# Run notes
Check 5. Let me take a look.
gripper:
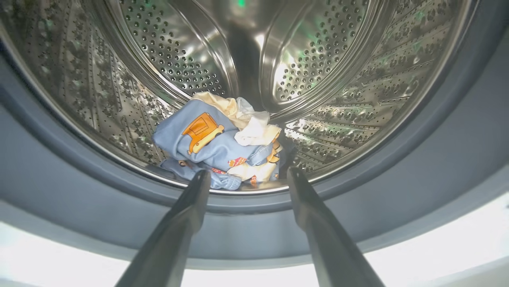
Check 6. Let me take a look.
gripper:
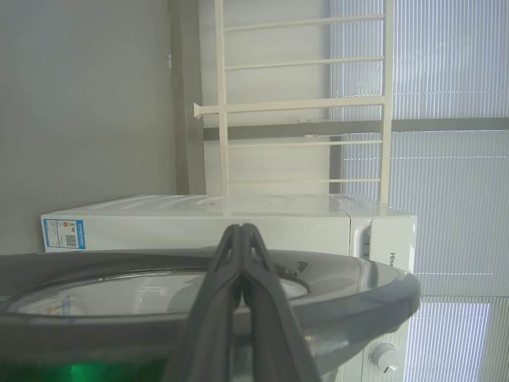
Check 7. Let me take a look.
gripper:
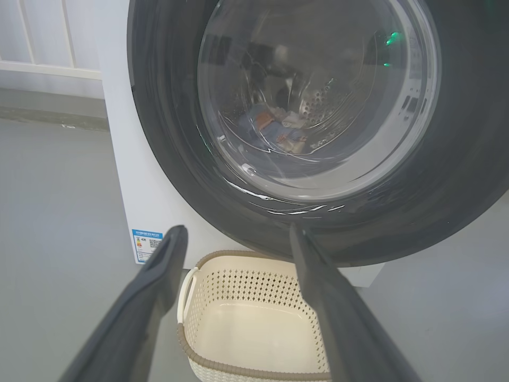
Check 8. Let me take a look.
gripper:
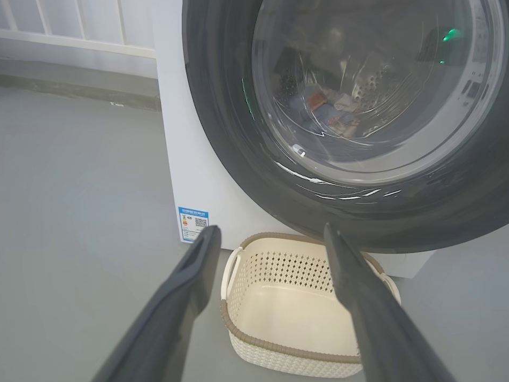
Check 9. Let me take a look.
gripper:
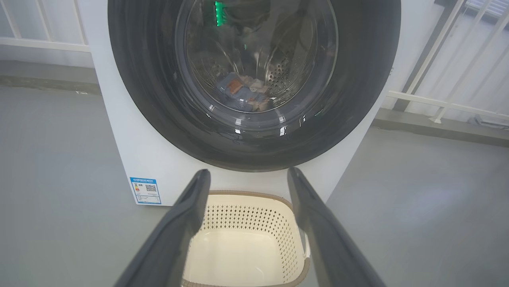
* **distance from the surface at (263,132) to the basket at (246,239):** 32.3 cm.
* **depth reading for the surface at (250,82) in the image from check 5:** 37.2 cm.
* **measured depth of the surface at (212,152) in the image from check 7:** 40.6 cm.
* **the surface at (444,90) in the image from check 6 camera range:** 108.5 cm.
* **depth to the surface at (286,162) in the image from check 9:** 43.2 cm.
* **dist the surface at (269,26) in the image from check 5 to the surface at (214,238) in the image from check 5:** 32.1 cm.
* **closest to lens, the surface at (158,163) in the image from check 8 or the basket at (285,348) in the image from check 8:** The basket at (285,348) in the image from check 8.
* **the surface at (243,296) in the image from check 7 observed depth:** 58.3 cm.
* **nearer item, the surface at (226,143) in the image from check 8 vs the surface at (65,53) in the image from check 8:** The surface at (226,143) in the image from check 8.
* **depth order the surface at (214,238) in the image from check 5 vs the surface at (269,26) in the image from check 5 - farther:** The surface at (269,26) in the image from check 5.
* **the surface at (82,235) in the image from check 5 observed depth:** 13.8 cm.
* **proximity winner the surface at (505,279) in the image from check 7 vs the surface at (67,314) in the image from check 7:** The surface at (67,314) in the image from check 7.
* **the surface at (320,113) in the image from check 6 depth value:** 113.0 cm.
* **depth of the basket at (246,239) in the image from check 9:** 54.9 cm.
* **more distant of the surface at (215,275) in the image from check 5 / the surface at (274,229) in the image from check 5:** The surface at (274,229) in the image from check 5.
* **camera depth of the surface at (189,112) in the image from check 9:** 37.7 cm.
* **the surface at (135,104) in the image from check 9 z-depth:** 37.8 cm.
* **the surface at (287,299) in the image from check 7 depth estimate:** 58.2 cm.
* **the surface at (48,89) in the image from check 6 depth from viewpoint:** 56.1 cm.
